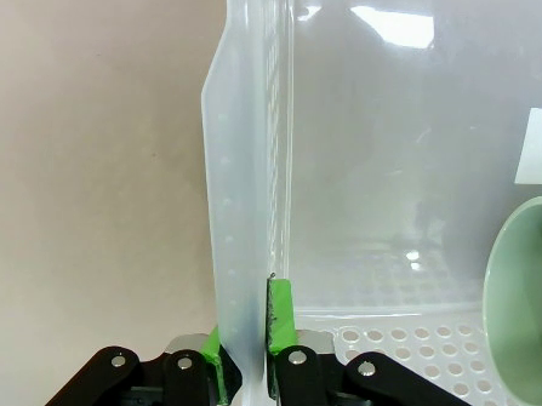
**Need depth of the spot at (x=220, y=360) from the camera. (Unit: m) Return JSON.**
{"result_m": 0.110}

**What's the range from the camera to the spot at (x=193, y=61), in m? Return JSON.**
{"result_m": 0.179}

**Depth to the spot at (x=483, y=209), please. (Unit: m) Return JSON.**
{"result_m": 0.208}

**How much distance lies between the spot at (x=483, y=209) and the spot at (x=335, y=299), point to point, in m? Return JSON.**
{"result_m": 0.091}

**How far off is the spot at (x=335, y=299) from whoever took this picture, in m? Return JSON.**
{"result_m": 0.229}

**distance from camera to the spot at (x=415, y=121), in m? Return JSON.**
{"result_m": 0.188}

